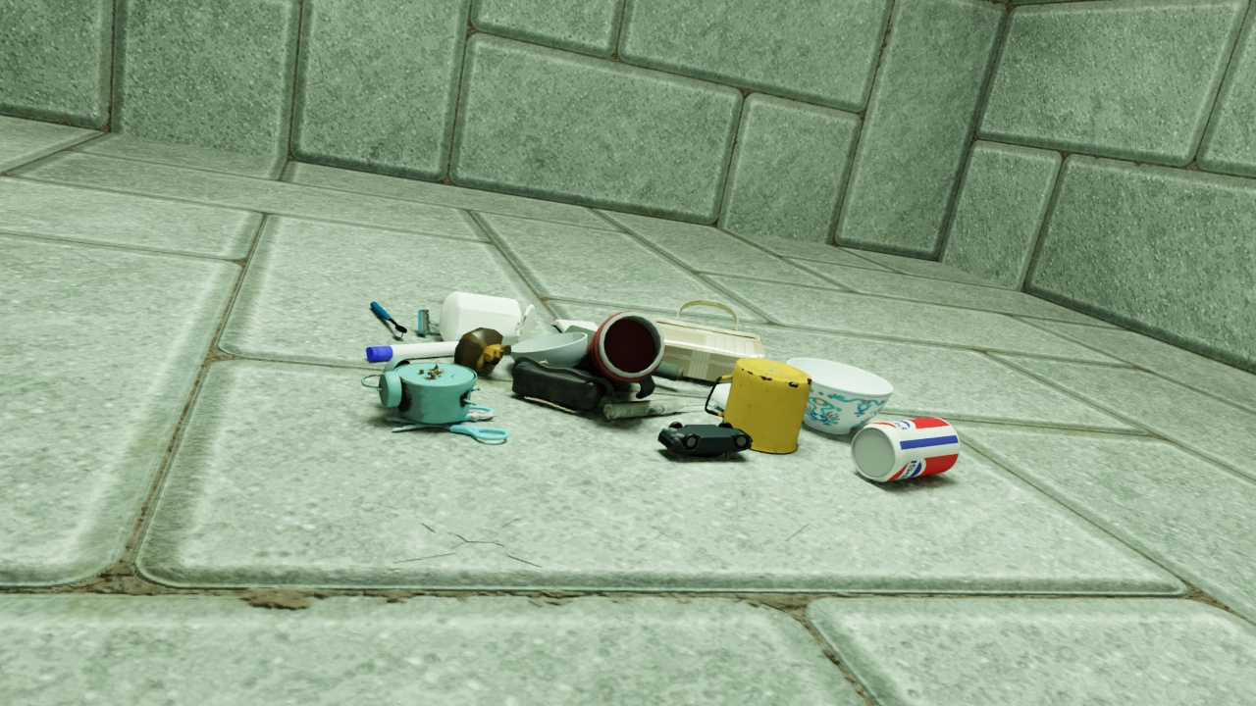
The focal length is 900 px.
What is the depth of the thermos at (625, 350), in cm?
113.7
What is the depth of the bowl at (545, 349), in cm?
120.6
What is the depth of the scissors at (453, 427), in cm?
96.3
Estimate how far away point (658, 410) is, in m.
1.137
